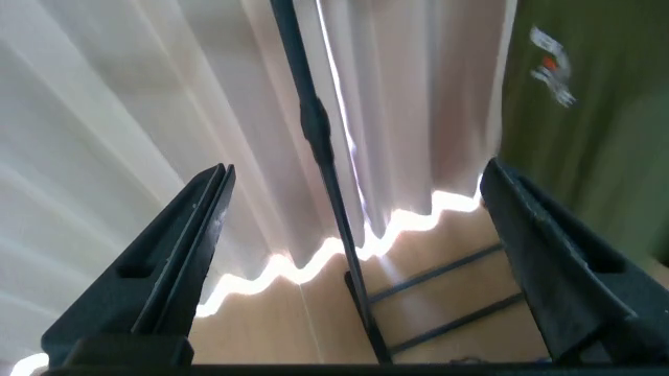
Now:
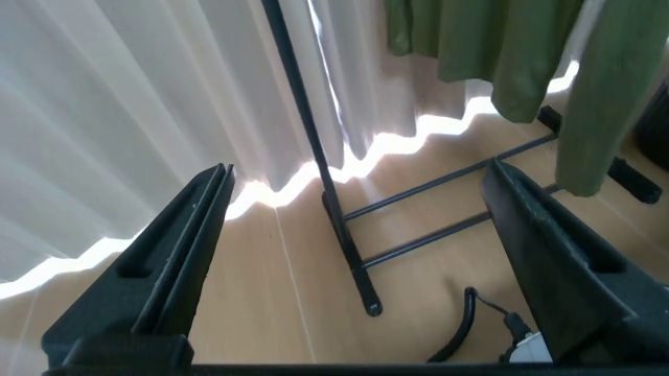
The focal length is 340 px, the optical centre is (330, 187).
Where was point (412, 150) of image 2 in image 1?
[428, 227]
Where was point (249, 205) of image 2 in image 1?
[273, 278]
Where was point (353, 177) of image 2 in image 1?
[373, 255]
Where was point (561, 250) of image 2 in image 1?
on the gripper
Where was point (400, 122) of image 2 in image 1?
[419, 206]
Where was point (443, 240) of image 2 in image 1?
[461, 327]
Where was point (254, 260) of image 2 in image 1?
[283, 339]
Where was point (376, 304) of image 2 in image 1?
out of view
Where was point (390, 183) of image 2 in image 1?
[409, 263]
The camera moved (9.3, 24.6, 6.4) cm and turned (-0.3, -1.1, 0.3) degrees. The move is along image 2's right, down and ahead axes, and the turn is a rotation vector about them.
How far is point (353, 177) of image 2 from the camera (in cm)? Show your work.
Match in image 1: (373, 255)
Lens distortion: small
Corrected for the turn = (373, 255) rotated by (0.3, 1.1, -0.3) degrees = (380, 253)
Shift in y = 253 - 177 = 76 px
Pixels from centre = 253 - 187 = 66 px
Depth = (focal length * move down - pixels from centre * move ahead) / shift = (340 * 24.6 - 66 * 6.4) / 76 = (8364 - 422.4) / 76 = 7941.6 / 76 = 104.5 cm
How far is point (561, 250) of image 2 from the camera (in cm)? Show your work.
Match in image 1: it moves with the camera, so can't triangulate
Depth ~ 12.4 cm
